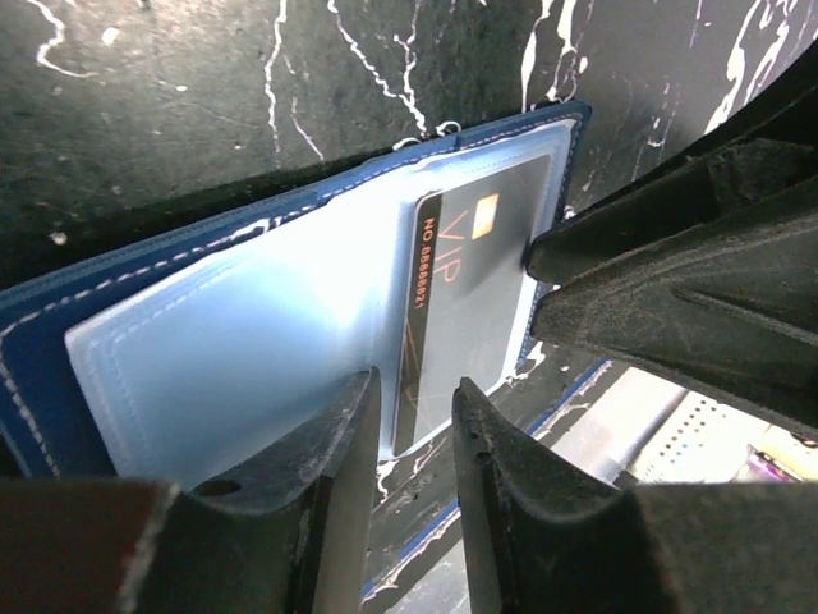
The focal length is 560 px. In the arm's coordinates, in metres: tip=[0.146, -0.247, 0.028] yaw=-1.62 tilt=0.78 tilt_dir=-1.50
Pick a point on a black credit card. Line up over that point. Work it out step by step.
Black credit card: at (477, 220)
Spot straight below the gripper: (404, 372)
Gap right in the image ≈ 0.029 m
Gap up in the image ≈ 0.033 m
Image right, in the arm's axes = (cos(yaw), sin(yaw)) = (cos(-1.62), sin(-1.62)) = (-0.049, -0.999)
Image up, in the arm's axes = (-sin(yaw), cos(yaw)) = (0.999, -0.049)
Move = gap right × image right + gap up × image up = 0.029 × (-0.049, -0.999) + 0.033 × (0.999, -0.049) = (0.032, -0.031) m
Target = tip + move = (0.146, -0.247) + (0.032, -0.031) = (0.178, -0.278) m
Distance to move = √(0.032² + (-0.031)²) = 0.045 m
Lined up before moving (within 0.02 m)? 0.045 ≥ 0.02, so no
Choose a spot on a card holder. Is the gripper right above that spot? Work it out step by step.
Card holder: at (157, 357)
Spot straight below the gripper: (404, 372)
Gap right in the image ≈ -0.053 m
Gap up in the image ≈ 0.047 m
Image right, in the arm's axes = (cos(yaw), sin(yaw)) = (cos(-1.62), sin(-1.62)) = (-0.049, -0.999)
Image up, in the arm's axes = (-sin(yaw), cos(yaw)) = (0.999, -0.049)
Move = gap right × image right + gap up × image up = -0.053 × (-0.049, -0.999) + 0.047 × (0.999, -0.049) = (0.050, 0.051) m
Target = tip + move = (0.146, -0.247) + (0.050, 0.051) = (0.196, -0.196) m
Distance to move = √(0.050² + 0.051²) = 0.071 m
Lined up (within 0.02 m)? 0.071 ≥ 0.02, so no
